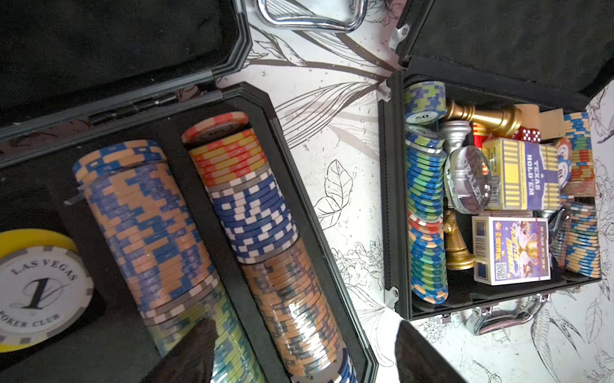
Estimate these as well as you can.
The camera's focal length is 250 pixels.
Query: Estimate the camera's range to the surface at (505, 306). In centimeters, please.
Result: I'd estimate 28.7 cm.
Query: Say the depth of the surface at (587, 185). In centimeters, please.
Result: Looks like 30.3 cm.
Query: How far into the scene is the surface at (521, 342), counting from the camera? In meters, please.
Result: The surface at (521, 342) sits about 0.292 m away.
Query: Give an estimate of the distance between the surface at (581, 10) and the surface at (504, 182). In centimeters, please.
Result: Around 17.6 cm, point to point.
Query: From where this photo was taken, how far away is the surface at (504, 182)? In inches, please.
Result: Its depth is about 9.9 in.
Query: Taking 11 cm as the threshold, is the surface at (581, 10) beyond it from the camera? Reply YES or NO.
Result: YES
